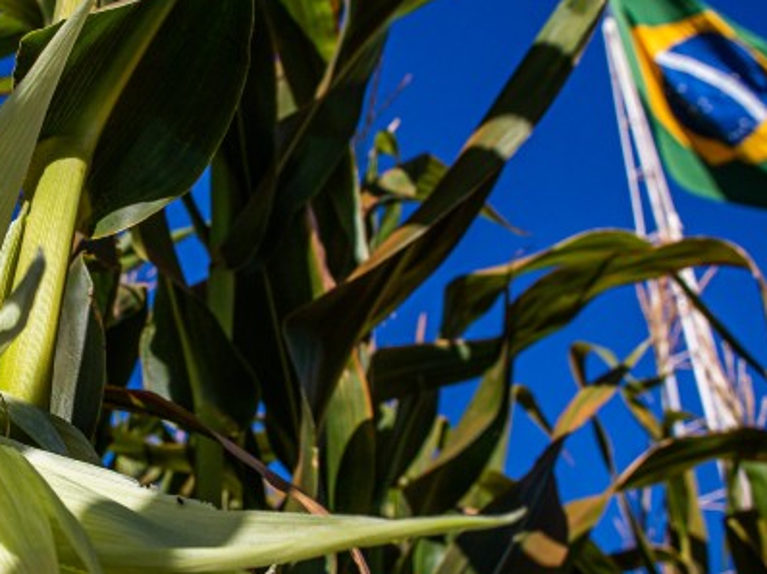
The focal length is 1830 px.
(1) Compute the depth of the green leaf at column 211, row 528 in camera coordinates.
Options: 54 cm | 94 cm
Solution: 54 cm
